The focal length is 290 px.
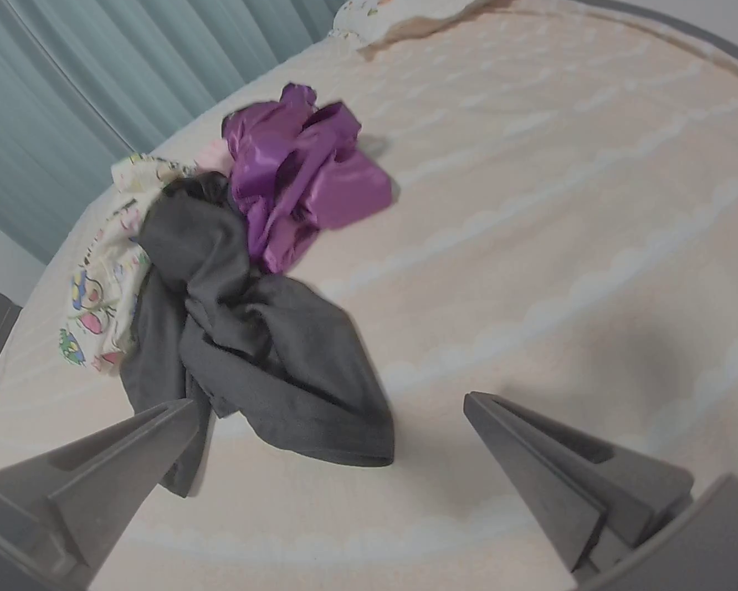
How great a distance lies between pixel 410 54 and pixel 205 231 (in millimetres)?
465

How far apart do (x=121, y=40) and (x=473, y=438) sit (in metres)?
1.861

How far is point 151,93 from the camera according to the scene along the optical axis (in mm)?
989

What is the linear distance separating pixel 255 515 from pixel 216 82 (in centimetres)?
167.6

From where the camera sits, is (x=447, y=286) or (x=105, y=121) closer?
(x=447, y=286)

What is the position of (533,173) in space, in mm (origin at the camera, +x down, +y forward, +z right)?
(-86, 189, 125)

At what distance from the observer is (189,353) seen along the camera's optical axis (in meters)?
0.177

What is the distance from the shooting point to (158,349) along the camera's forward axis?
19.1 cm

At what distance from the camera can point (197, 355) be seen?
173 millimetres

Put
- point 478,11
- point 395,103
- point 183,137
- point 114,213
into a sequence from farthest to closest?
1. point 183,137
2. point 478,11
3. point 395,103
4. point 114,213

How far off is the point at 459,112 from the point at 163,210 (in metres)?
0.297

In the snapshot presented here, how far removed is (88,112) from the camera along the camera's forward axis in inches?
35.73

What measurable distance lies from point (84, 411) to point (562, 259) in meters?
0.469

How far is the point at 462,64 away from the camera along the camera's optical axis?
316 mm

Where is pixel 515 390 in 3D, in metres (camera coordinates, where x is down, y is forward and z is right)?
(0.045, 0.130, 0.070)

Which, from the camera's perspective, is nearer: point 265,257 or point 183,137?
point 265,257

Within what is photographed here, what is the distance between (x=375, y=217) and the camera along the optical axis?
223 millimetres

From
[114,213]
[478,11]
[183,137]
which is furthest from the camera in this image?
[183,137]

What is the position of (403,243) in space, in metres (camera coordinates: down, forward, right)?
(-0.036, 0.201, 0.024)

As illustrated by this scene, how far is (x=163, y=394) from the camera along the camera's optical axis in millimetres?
178

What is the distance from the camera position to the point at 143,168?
187mm

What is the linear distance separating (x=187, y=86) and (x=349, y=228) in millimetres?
1566

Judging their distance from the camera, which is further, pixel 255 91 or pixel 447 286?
pixel 255 91
